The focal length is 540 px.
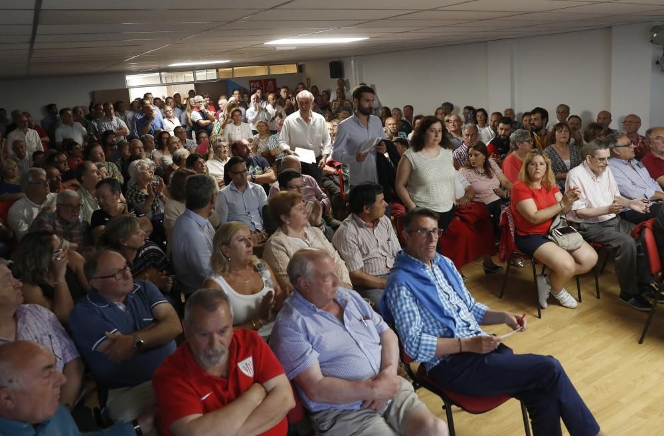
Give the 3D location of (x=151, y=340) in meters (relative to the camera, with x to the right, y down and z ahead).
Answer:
(-0.77, 0.52, 2.31)

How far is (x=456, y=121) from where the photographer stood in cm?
756

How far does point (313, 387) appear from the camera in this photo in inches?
81.7

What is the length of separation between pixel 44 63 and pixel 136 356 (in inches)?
242

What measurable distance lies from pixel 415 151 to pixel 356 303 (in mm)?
2320

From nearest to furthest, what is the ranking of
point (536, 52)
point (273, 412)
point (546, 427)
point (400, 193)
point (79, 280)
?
point (273, 412)
point (546, 427)
point (79, 280)
point (400, 193)
point (536, 52)

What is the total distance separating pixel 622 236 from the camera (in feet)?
13.8

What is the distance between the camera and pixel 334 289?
2.25m

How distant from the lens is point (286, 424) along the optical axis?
1999 mm

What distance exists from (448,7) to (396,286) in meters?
2.41

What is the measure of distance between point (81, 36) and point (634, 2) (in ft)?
14.3

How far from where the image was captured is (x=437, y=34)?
6852 mm

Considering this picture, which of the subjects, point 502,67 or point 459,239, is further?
point 502,67

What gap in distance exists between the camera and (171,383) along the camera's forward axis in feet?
5.97

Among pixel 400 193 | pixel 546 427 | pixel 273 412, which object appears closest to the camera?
pixel 273 412

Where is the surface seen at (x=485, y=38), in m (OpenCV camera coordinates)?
(2.43, -2.83, 8.59)

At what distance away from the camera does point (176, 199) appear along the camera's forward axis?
4.18m

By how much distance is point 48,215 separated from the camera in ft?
12.7

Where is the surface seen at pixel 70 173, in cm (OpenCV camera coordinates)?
(-280, -48, 583)

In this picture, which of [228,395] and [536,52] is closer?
[228,395]

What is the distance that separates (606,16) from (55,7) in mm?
5340

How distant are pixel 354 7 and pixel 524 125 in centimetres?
478
